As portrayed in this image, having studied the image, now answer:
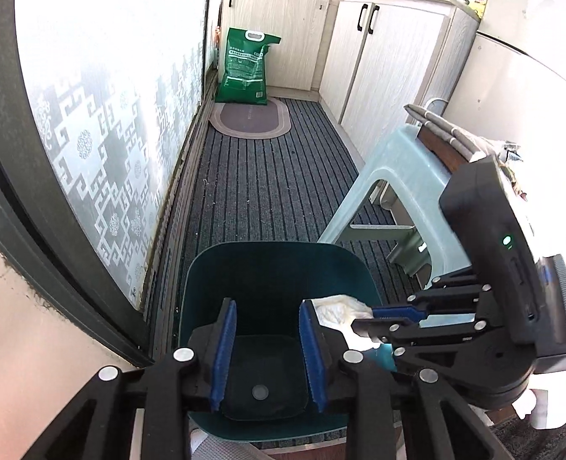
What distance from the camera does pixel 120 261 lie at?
292mm

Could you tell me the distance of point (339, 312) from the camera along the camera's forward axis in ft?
0.66

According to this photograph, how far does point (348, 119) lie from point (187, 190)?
73.7cm

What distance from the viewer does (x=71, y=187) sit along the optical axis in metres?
0.17

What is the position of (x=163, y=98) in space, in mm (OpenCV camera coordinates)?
(-228, -261, 419)

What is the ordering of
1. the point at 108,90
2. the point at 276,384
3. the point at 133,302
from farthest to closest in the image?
the point at 276,384 → the point at 133,302 → the point at 108,90

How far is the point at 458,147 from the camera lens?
0.21m

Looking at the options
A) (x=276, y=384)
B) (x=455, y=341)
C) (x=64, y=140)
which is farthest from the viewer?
(x=276, y=384)

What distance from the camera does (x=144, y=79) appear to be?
0.31m

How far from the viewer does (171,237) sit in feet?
1.73

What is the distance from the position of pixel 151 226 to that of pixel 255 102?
104.7cm

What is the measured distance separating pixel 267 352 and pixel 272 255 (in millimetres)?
260

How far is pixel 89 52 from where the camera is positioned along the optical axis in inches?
5.76

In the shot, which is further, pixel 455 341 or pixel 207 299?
pixel 207 299

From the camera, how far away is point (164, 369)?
6.6cm

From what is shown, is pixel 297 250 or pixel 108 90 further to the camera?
pixel 297 250

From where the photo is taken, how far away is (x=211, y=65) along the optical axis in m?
1.22

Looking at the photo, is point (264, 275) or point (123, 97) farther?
point (264, 275)

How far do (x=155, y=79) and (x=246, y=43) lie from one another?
3.239 feet

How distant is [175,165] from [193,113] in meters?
0.30

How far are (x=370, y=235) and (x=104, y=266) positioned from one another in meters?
0.52

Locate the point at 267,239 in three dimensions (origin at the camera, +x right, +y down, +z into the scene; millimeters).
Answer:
(-42, 24, 682)

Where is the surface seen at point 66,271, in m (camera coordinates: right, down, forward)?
(-0.181, 0.033, 0.158)
